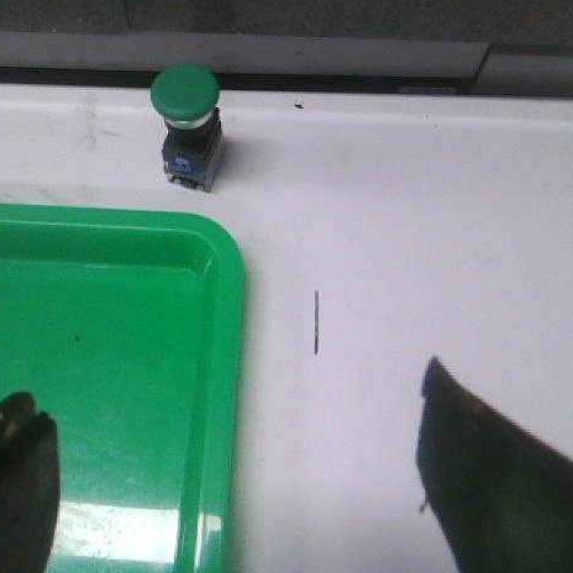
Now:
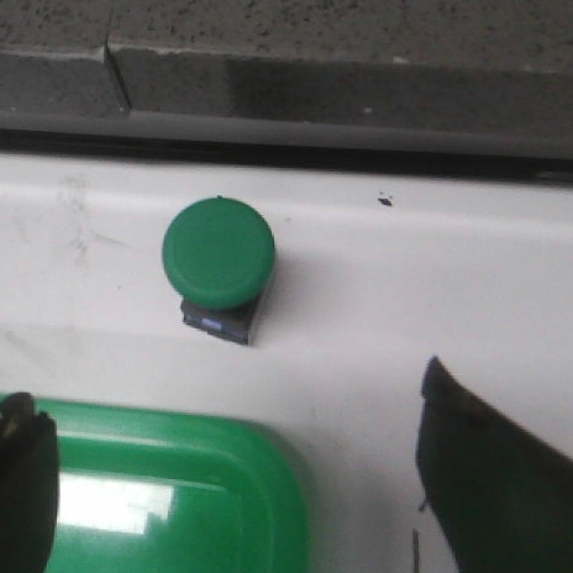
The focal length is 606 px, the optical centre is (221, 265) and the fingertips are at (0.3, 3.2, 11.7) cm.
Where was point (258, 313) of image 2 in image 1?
[214, 168]
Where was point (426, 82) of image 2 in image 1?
out of view
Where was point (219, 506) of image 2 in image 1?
[188, 284]
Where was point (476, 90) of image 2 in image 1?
[336, 0]
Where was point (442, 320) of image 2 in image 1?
[338, 174]
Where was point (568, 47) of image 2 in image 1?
out of view
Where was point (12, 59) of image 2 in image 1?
out of view
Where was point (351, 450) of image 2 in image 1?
[274, 247]
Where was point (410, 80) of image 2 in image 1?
out of view
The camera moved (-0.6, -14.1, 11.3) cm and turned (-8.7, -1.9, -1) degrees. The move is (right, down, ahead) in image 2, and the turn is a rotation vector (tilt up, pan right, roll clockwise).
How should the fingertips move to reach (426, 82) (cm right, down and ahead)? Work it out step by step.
Same point in image 1: out of view, so can't triangulate
Depth ≈ 20.5 cm
Right of the camera = (x - centre x) × depth / focal length = (426 - 221) × 20.5 / 606 = 6.9 cm
Down from the camera = (y - centre y) × depth / focal length = (82 - 265) × 20.5 / 606 = -6.2 cm
Offset = (right, down, depth) - fingertips = (6.9, -6.2, 20.5) - (0.3, 3.2, 11.7) = (6.6, -9.4, 8.8) cm
Would closing now pinch that exact spot? no
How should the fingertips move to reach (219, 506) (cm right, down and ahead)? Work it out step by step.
Same point in image 1: (188, 284)
Lens distortion: small
Corrected for the turn = (188, 284) rotated by (8.7, 1.9, 1) degrees = (208, 191)
Shift in y = 191 - 506 = -315 px
Pixels from centre = 191 - 265 = -74 px
Depth = (focal length × move down - pixels from centre × move ahead) / shift = (606 × (-14.1) - (-74) × 11.3) / (-315) = (-8544.6 - (-836.2)) / (-315) = -7708.4 / (-315) = 24.5 cm
Right of the camera = (x - centre x) × depth / focal length = (219 - 221) × 24.5 / 606 = -0.1 cm
Down from the camera = (y - centre y) × depth / focal length = (506 - 265) × 24.5 / 606 = 9.7 cm
Offset = (right, down, depth) - fingertips = (-0.1, 9.7, 24.5) - (0.3, 3.2, 11.7) = (-0.4, 6.5, 12.8) cm
Would closing now pinch that exact spot? no
